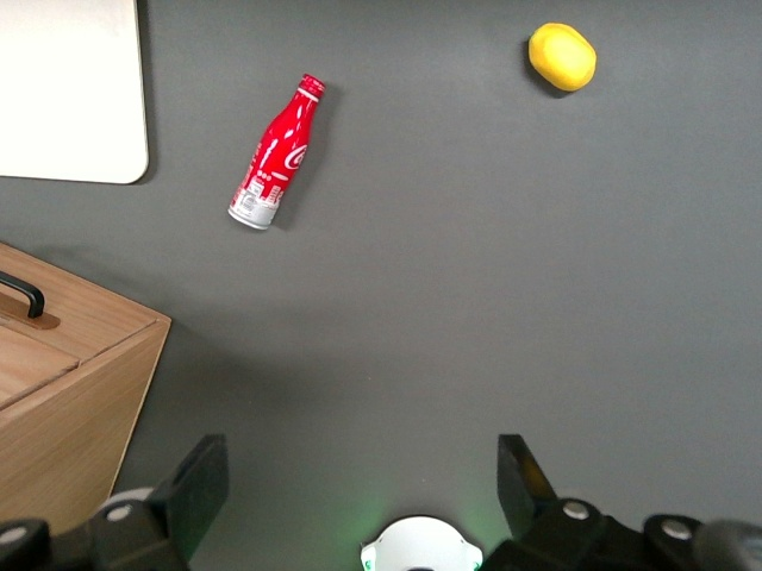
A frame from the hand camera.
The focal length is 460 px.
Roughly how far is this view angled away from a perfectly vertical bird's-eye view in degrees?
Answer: 15 deg
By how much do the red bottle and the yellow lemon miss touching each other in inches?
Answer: 9.0 inches
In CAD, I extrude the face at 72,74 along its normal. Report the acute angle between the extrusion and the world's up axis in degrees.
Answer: 0 deg
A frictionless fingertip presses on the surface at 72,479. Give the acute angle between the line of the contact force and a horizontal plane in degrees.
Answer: 3 deg
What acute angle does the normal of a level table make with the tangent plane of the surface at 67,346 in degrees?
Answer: 2 deg
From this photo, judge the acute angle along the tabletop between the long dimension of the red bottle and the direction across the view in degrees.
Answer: 60 deg
